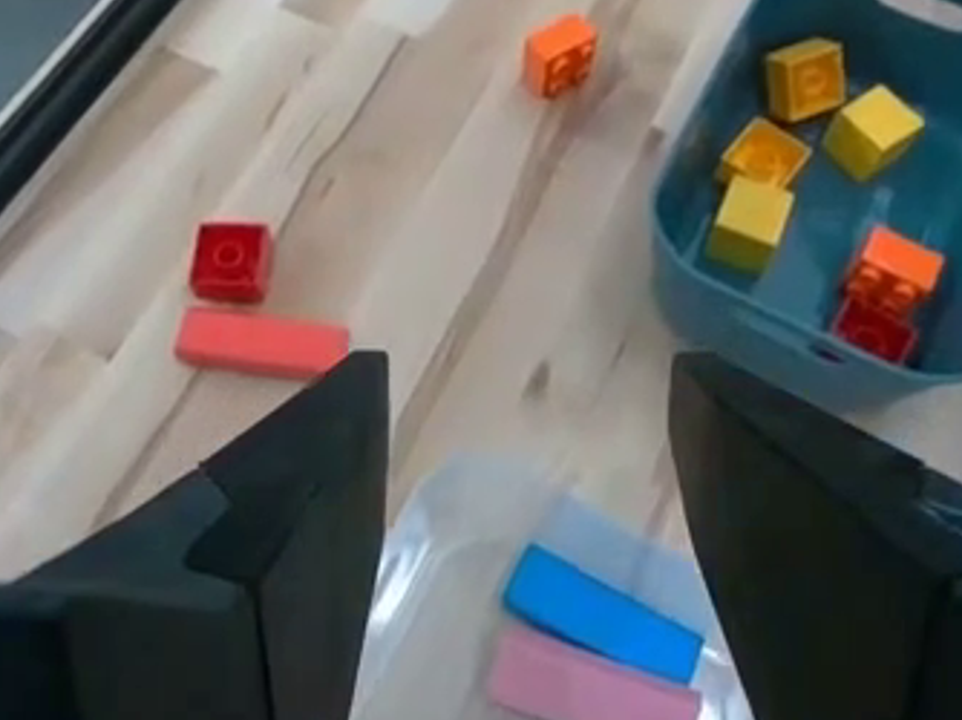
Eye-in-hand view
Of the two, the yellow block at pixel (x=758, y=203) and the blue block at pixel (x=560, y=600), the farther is the yellow block.
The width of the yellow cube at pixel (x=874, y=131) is 1.6 inches.
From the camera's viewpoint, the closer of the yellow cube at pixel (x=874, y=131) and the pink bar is the pink bar.
